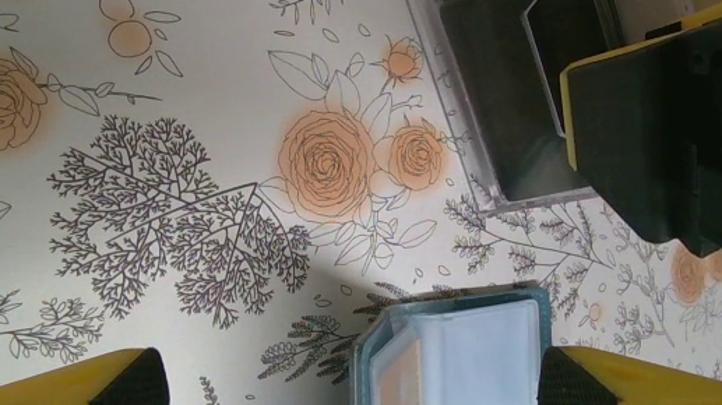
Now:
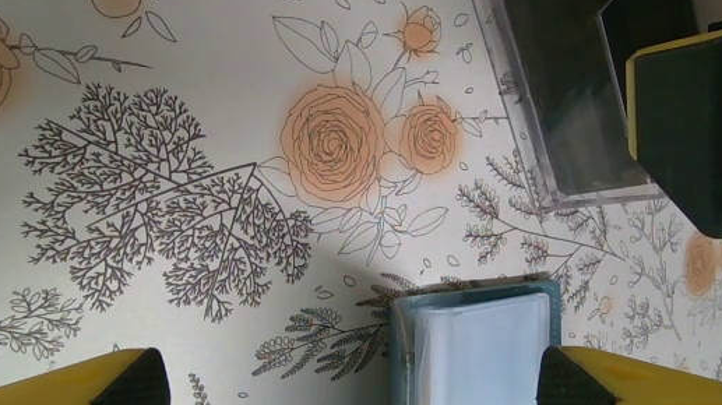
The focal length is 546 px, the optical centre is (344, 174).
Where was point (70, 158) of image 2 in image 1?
[91, 181]
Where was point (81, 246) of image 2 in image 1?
[102, 260]
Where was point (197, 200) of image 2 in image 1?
[204, 217]
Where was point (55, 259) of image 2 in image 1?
[79, 271]
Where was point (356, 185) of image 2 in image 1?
[349, 201]
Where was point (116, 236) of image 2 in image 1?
[133, 251]
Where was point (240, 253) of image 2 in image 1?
[245, 265]
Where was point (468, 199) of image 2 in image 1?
[456, 212]
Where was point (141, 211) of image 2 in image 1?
[155, 228]
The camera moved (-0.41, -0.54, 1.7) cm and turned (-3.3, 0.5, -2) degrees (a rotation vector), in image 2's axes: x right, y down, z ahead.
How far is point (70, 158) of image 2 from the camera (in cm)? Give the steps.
Same point in image 1: (91, 181)
Lens distortion: small
With the camera's turn undone = (91, 181) rotated by (3.3, -0.5, 2) degrees = (85, 141)
Parallax in y = 141 - 158 = -17 px
Pixels from centre = 141 - 174 = -33 px
Depth = (focal length * move down - pixels from centre * move ahead) / parallax = (546 * (-0.54) - (-33) * 1.7) / (-17) = (-294.84 - (-56.1)) / (-17) = -238.74 / (-17) = 14.0 cm
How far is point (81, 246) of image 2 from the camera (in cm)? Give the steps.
Same point in image 1: (102, 260)
Lens distortion: small
With the camera's turn undone = (102, 260) rotated by (3.3, -0.5, 2) degrees = (96, 220)
Parallax in y = 220 - 246 = -26 px
Pixels from centre = 220 - 174 = 46 px
Depth = (focal length * move down - pixels from centre * move ahead) / parallax = (546 * (-0.54) - 46 * 1.7) / (-26) = (-294.84 - 78.2) / (-26) = -373.04 / (-26) = 14.3 cm
